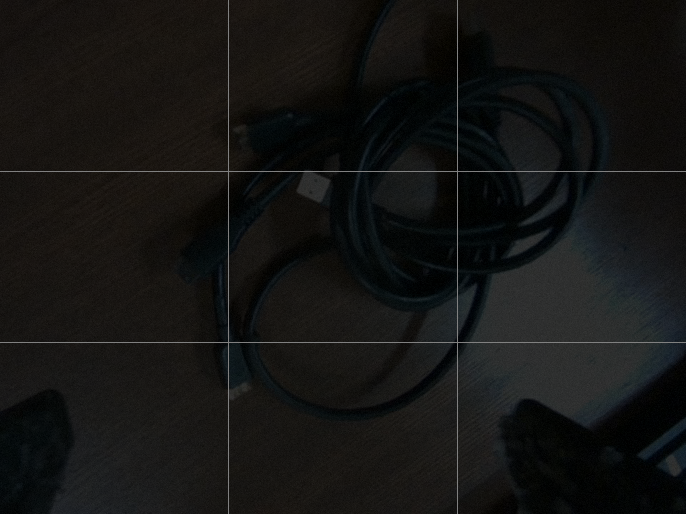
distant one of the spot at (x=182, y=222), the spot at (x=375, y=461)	The spot at (x=375, y=461)
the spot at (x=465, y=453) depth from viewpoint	25.4 cm
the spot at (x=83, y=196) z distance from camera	18.8 cm
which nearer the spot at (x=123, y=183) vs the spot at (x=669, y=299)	The spot at (x=123, y=183)
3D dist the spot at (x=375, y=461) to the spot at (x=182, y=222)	15.5 cm
